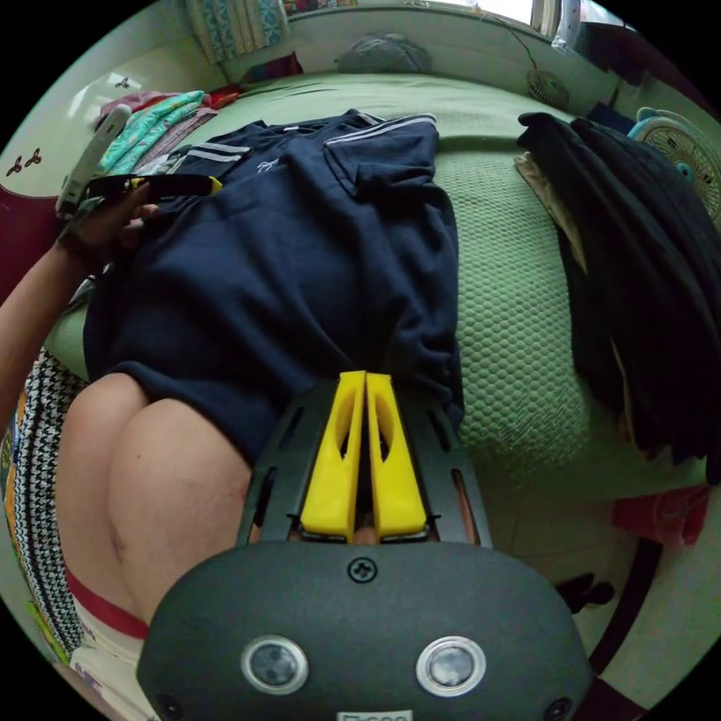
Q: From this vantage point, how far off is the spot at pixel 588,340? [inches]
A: 5.0 in.
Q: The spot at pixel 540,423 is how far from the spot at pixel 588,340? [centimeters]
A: 7.1 cm.
